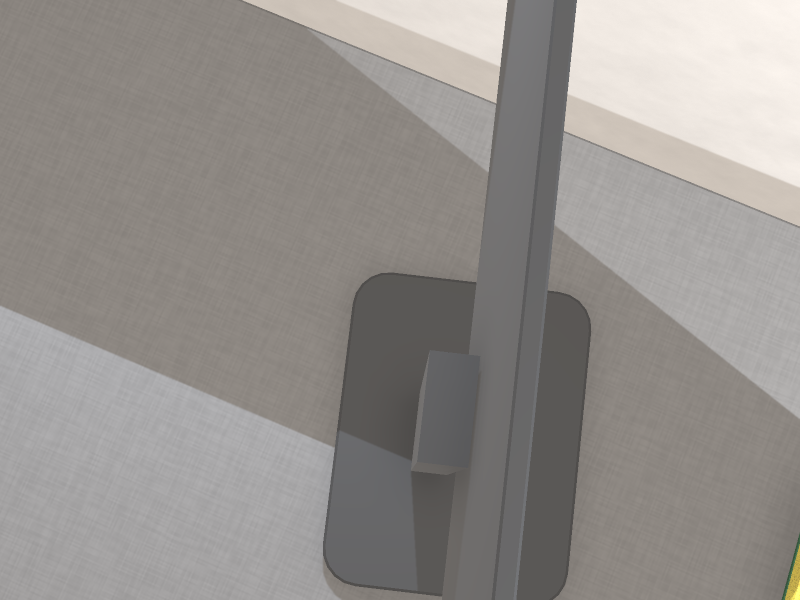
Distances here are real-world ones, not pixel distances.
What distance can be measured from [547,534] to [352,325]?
0.651 ft

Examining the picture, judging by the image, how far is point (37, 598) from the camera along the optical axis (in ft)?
2.905

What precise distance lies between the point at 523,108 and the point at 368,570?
435 mm

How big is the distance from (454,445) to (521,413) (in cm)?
20.2

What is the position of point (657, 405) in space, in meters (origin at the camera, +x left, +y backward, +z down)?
(-0.182, -0.906, 0.075)

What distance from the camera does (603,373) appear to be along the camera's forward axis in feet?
2.984

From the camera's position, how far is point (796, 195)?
1262 millimetres

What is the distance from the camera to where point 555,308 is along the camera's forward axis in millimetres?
906

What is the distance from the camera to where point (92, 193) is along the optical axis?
92.8 cm

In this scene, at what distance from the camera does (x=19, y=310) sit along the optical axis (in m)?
0.915

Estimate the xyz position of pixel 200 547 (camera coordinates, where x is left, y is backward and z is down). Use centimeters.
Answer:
(13.9, -89.1, 17.2)

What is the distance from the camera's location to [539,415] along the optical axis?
2.936 feet

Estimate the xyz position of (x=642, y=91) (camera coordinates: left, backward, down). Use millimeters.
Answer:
(-221, -1166, -190)

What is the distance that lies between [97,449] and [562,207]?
0.373 m

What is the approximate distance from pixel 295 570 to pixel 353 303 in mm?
190

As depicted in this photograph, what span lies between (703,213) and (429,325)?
216 millimetres

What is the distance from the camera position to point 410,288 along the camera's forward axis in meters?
0.908

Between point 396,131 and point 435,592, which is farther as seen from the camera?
point 396,131

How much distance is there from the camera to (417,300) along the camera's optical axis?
2.975ft
